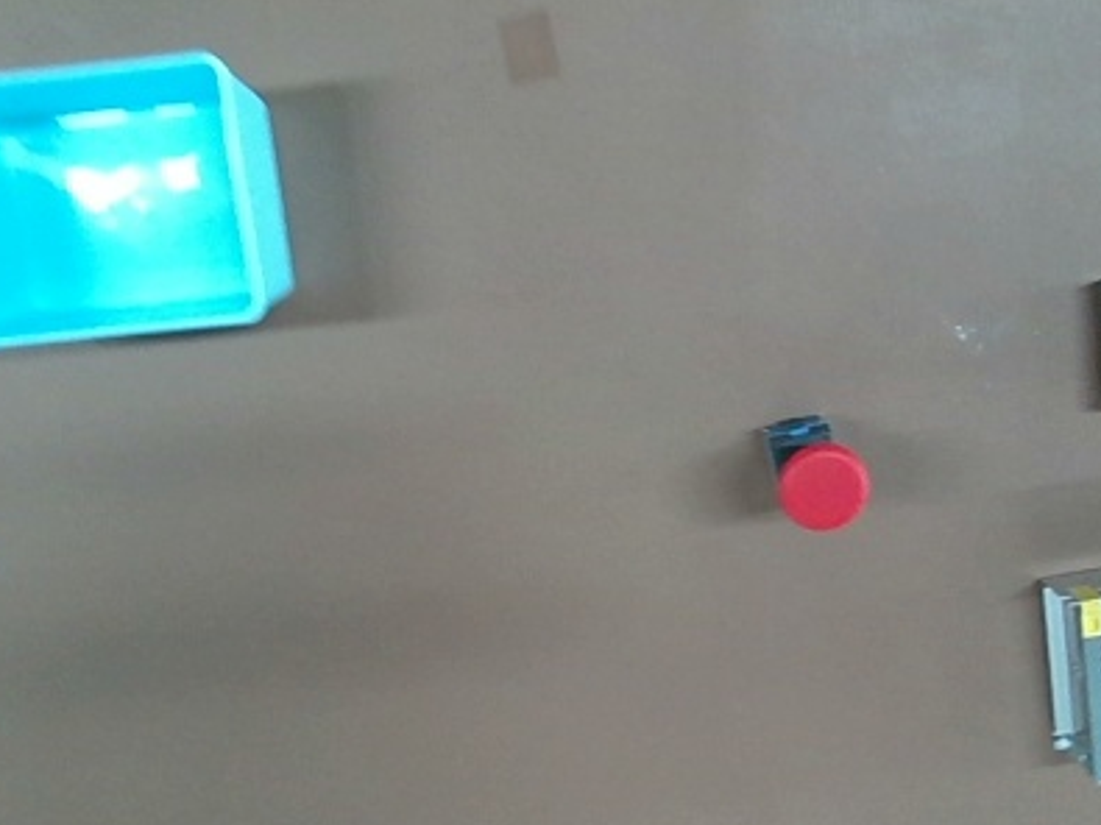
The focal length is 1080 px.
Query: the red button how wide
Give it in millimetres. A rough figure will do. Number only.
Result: 38
